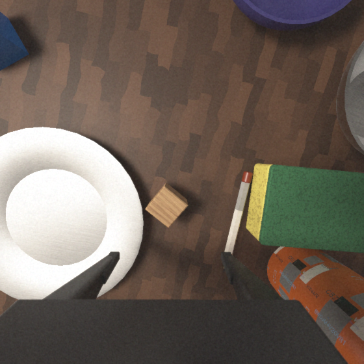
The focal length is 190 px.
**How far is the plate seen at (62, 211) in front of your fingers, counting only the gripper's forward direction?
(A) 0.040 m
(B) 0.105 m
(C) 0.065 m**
A

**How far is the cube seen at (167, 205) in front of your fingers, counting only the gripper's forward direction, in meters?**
0.017 m

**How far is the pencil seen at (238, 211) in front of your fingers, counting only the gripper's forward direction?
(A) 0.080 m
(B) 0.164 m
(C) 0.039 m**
C

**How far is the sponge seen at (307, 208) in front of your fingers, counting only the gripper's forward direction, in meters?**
0.008 m

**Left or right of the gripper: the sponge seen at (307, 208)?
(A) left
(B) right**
B

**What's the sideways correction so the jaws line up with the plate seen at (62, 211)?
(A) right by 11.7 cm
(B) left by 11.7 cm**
B

